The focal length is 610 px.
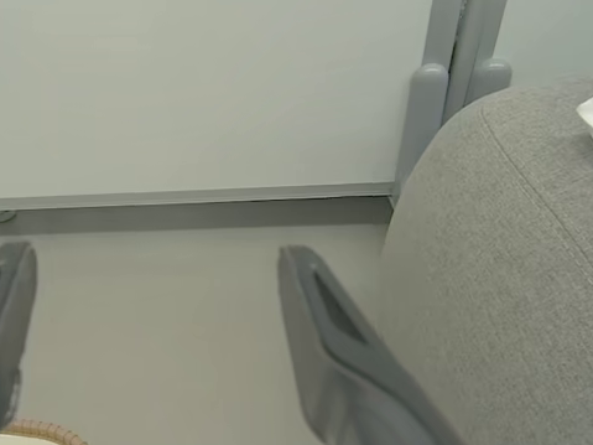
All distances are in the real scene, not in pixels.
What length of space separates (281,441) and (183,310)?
0.202m

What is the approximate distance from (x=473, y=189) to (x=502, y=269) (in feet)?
0.229

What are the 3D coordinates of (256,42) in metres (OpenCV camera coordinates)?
(-0.045, -0.204, 0.699)

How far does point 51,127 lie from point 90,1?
16.9cm

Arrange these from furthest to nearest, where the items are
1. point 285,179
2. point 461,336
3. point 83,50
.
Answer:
point 285,179 > point 83,50 > point 461,336

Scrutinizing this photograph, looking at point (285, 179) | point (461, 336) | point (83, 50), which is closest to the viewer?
point (461, 336)

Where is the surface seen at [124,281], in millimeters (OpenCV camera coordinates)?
(-219, 78, 766)

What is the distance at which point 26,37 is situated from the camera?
2.126 ft

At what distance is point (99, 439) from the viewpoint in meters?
0.589

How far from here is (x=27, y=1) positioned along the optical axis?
2.049 feet

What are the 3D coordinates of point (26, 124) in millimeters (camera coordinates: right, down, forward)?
(-333, -124, 711)

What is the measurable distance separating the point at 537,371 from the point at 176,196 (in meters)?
0.555

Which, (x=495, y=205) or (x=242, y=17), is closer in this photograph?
(x=495, y=205)

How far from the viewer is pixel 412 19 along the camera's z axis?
28.05 inches

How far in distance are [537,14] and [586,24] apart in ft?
0.180

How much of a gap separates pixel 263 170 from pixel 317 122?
0.302ft

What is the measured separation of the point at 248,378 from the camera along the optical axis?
0.666 metres

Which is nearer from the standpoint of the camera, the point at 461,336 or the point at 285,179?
the point at 461,336

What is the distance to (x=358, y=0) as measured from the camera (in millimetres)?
690

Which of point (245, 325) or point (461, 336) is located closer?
point (461, 336)

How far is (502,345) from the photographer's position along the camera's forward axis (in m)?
0.361

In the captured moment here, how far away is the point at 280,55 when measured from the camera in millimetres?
713

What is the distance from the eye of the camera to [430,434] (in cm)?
7.8
